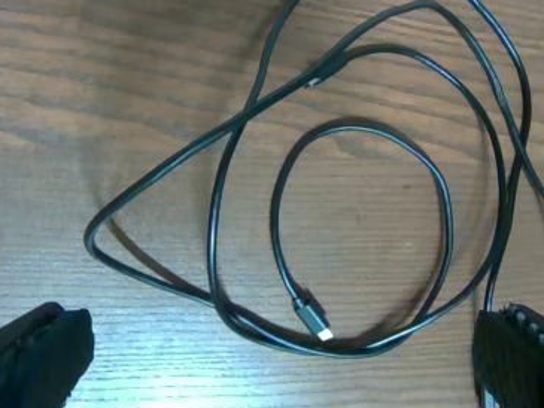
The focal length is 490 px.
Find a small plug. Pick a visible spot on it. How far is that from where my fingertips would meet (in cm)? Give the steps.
Where the fingertips would meet: pixel (282, 333), depth ≈ 9.5 cm
Small plug: pixel (307, 308), depth ≈ 27.8 cm
Forward = object depth − fingertip depth = 27.8 − 9.5 = 18.3 cm
Right of the fingertips ≈ 1.3 cm
Down from the fingertips ≈ 5.1 cm
Total distance = √(forward² + right² + down²) = √(18.3² + 1.3² + 5.1²) = 19.0 cm
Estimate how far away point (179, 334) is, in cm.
26.3
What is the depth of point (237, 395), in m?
0.270
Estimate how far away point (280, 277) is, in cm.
28.1
